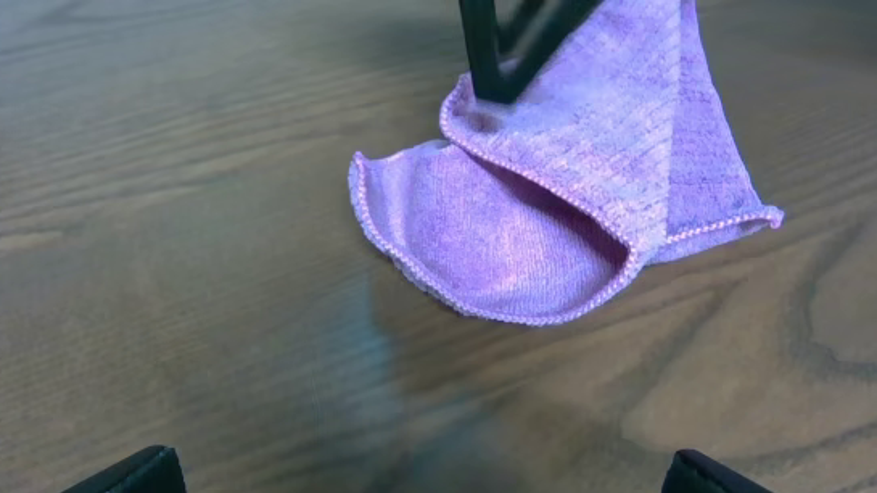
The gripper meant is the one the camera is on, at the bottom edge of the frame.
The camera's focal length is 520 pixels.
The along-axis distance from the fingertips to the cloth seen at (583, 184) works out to 168 mm.
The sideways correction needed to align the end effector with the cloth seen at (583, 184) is 77 mm to the right.
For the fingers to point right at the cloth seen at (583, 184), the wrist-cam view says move up.
